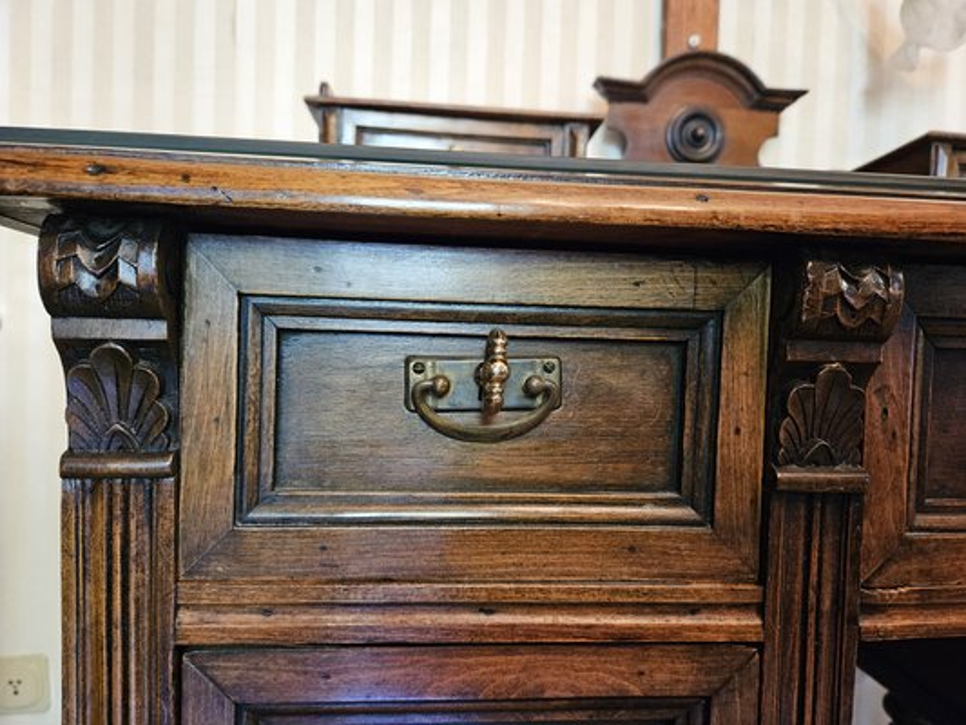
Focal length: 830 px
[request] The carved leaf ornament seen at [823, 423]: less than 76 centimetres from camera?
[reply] Yep
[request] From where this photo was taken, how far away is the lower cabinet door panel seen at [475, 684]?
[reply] 51.8 centimetres
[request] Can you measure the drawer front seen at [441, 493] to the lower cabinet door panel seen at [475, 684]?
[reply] 12.0 centimetres
